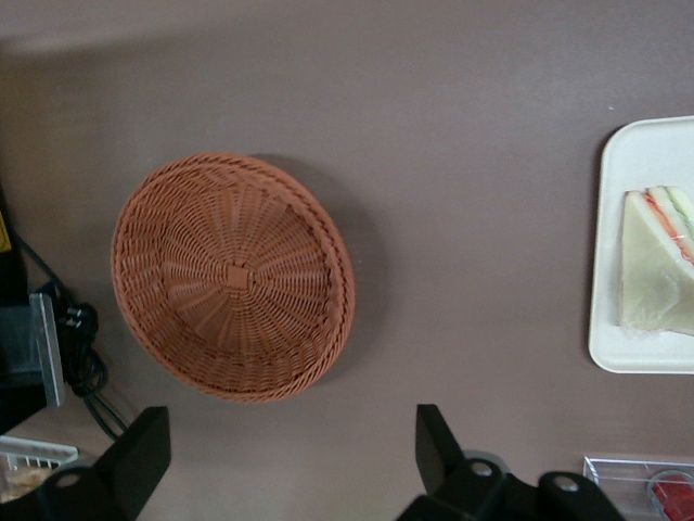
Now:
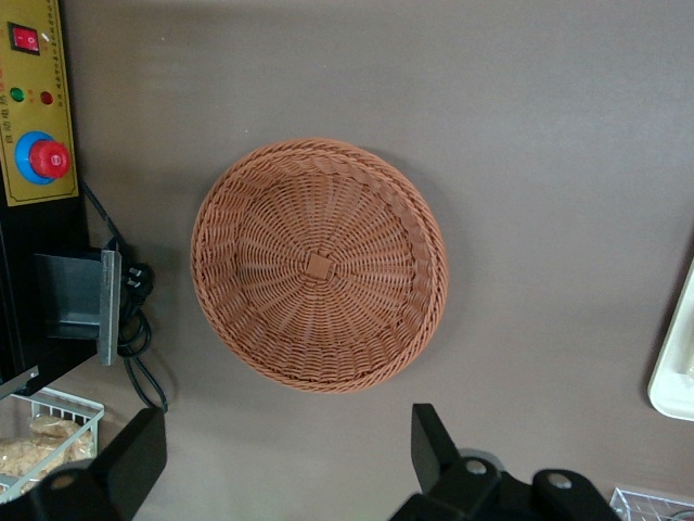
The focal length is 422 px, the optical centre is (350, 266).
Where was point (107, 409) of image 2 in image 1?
[80, 451]
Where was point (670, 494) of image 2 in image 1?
[641, 455]
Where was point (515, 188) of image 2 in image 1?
[408, 166]
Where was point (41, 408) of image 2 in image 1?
[18, 460]
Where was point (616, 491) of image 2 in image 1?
[585, 460]
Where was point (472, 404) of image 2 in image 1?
[419, 392]
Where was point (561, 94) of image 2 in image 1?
[429, 67]
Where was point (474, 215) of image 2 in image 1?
[375, 200]
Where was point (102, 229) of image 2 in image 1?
[40, 276]
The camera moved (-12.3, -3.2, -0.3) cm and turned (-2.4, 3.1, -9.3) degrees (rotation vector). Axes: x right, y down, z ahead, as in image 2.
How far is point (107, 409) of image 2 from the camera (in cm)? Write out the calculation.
In image 1: (80, 451)
Lens distortion: small
Corrected for the turn = (80, 451) rotated by (2.4, -3.1, 9.3) degrees = (25, 388)
Shift in x = 25 - 107 = -82 px
Pixels from centre = 25 - 350 = -325 px
Depth = (focal length × move right - pixels from centre × move ahead) / shift = (422 × (-12.3) - (-325) × (-0.3)) / (-82) = (-5190.6 - 97.5) / (-82) = -5288.1 / (-82) = 64.5 cm
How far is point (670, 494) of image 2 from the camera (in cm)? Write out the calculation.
In image 1: (641, 455)
Lens distortion: small
Corrected for the turn = (641, 455) rotated by (2.4, -3.1, 9.3) degrees = (573, 469)
Shift in x = 573 - 670 = -97 px
Pixels from centre = 573 - 350 = 223 px
Depth = (focal length × move right - pixels from centre × move ahead) / shift = (422 × (-12.3) - 223 × (-0.3)) / (-97) = (-5190.6 - (-66.9)) / (-97) = -5123.7 / (-97) = 52.8 cm
